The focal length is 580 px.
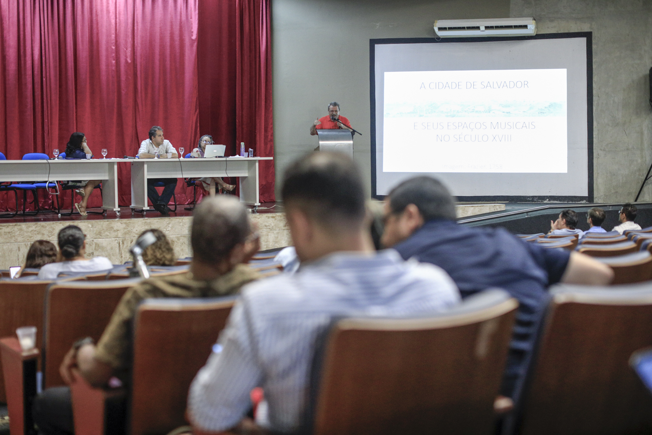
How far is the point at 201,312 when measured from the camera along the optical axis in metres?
1.26

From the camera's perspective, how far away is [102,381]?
4.51 ft

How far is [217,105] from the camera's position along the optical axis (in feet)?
30.1

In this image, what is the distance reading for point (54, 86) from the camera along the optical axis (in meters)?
8.05

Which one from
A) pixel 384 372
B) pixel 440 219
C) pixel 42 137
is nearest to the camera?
pixel 384 372

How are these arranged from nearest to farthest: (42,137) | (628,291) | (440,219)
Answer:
(628,291), (440,219), (42,137)

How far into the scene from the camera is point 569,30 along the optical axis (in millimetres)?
8805

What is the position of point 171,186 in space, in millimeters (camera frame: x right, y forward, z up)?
(-1928, 7289, 389)

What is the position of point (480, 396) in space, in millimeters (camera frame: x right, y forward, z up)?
(270, 1017, -312)

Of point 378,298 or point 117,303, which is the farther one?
point 117,303

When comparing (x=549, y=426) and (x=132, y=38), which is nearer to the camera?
(x=549, y=426)

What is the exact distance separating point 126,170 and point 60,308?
24.5 feet

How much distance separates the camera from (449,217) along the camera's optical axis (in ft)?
5.40

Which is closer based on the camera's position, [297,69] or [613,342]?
[613,342]

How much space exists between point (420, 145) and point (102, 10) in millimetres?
5045

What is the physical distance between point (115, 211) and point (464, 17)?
585cm

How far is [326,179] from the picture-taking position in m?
1.02

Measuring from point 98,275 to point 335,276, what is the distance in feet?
5.72

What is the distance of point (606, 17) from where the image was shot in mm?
8781

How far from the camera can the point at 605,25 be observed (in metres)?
8.78

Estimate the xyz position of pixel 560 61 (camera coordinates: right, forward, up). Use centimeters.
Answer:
(352, 877, 234)

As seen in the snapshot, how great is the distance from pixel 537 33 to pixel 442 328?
8.98 meters

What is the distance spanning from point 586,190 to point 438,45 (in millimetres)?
3154
